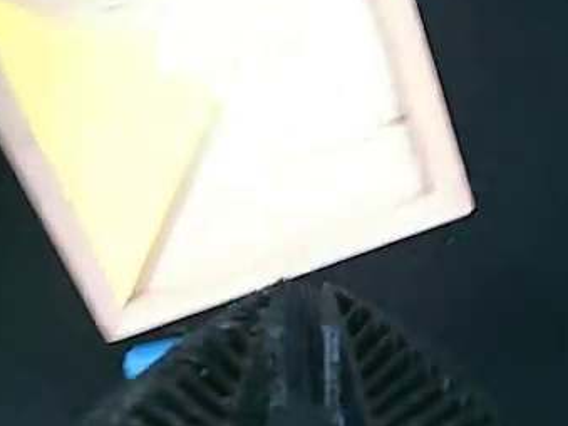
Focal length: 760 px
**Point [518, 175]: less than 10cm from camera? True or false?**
false

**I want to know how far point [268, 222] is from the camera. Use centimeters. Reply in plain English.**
Seen from the camera, point [268, 222] lies at a depth of 24.0cm.

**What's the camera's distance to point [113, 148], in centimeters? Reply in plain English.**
The distance from the camera to point [113, 148] is 22.9cm.

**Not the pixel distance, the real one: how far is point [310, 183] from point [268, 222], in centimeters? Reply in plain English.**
The estimated distance from point [268, 222] to point [310, 183] is 1.8cm.

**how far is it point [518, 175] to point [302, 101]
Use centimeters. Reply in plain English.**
The Euclidean distance from point [518, 175] to point [302, 101] measures 7.5cm.

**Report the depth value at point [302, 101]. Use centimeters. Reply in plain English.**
Point [302, 101] sits 22.8cm from the camera.

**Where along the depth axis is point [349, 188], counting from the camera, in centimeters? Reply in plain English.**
The range from the camera to point [349, 188] is 23.7cm.

